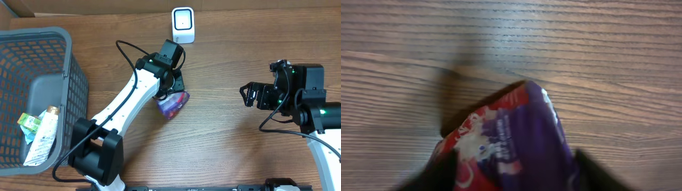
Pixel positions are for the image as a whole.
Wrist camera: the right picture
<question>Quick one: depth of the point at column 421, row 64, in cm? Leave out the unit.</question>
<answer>17.0</answer>
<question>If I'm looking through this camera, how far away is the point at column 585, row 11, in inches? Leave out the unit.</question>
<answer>7.4</answer>
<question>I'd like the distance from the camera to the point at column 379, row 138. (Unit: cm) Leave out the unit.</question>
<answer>18.0</answer>
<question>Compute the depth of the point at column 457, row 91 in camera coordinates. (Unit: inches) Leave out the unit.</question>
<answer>7.2</answer>
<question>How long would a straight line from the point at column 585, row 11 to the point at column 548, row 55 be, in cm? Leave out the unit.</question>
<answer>6.2</answer>
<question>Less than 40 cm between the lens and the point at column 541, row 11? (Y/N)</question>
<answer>Y.</answer>
